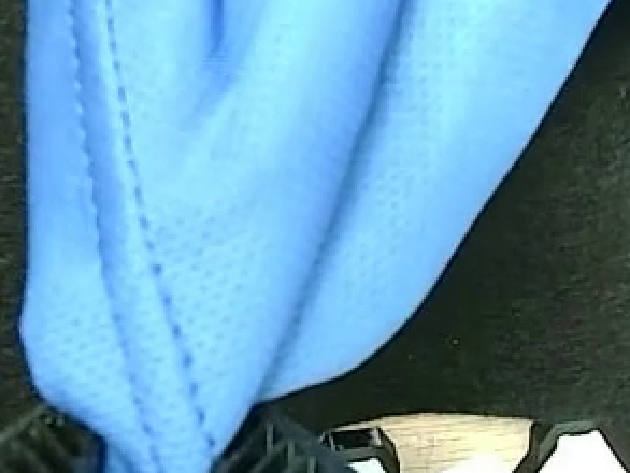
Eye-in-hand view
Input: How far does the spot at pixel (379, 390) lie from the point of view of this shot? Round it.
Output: 25 centimetres
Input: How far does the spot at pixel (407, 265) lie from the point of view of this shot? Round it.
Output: 13 centimetres
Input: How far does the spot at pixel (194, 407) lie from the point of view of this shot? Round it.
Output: 11 centimetres
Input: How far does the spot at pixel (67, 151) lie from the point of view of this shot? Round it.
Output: 12 centimetres
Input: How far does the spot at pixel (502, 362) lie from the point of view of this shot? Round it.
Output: 25 centimetres
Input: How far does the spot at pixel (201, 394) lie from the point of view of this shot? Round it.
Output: 11 centimetres
